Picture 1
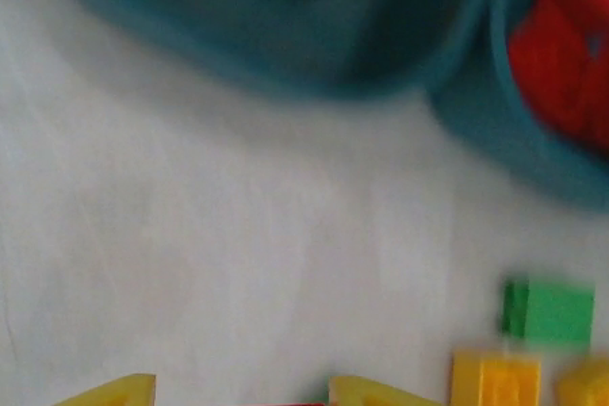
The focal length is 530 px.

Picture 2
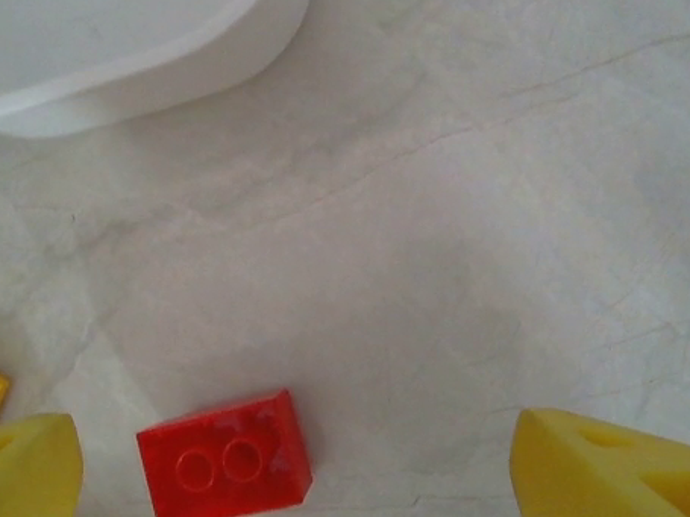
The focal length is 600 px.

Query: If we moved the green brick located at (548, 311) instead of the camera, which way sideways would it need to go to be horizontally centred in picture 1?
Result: left
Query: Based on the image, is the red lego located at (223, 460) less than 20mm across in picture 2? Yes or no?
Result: no
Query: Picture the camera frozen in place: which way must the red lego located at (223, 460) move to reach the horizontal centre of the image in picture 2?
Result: right
